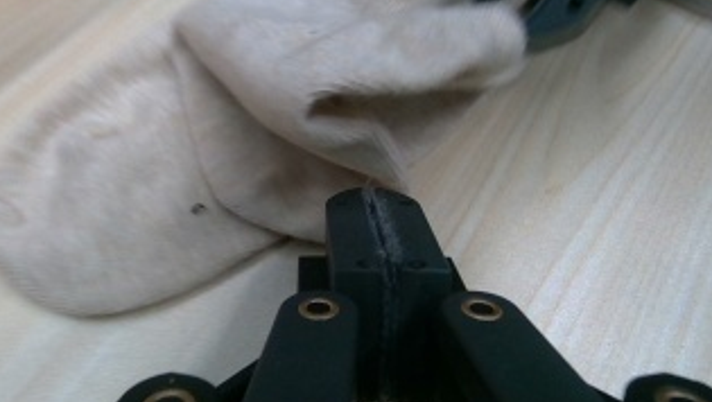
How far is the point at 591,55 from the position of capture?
6.46 inches

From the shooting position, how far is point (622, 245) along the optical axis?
134 mm

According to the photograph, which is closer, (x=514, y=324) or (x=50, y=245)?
(x=514, y=324)

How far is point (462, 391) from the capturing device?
0.215 ft

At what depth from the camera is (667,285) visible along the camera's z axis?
5.09 inches

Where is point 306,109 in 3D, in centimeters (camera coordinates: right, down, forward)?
(-1.0, -1.8, 9.4)

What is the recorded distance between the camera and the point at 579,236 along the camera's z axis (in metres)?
0.13

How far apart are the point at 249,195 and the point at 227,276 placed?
0.072 feet

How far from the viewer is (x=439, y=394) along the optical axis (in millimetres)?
74

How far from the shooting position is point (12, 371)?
0.354ft

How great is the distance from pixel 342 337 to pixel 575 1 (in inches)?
4.52

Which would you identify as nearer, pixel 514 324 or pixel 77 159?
pixel 514 324

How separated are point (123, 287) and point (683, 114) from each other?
0.556ft

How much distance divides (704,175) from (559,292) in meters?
0.06

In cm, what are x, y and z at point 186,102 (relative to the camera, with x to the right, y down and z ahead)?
(-5.0, -2.9, 14.3)

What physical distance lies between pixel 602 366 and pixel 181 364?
0.323ft

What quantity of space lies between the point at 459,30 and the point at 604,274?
0.252 feet

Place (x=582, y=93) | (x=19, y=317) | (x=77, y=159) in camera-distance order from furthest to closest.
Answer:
(x=582, y=93), (x=77, y=159), (x=19, y=317)

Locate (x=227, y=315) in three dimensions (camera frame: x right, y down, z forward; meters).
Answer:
(-0.031, 0.028, 0.118)

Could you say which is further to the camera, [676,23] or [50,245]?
[676,23]

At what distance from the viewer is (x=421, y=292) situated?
0.250ft

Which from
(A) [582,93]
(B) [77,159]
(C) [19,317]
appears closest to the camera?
(C) [19,317]

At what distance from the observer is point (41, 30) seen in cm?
15.5
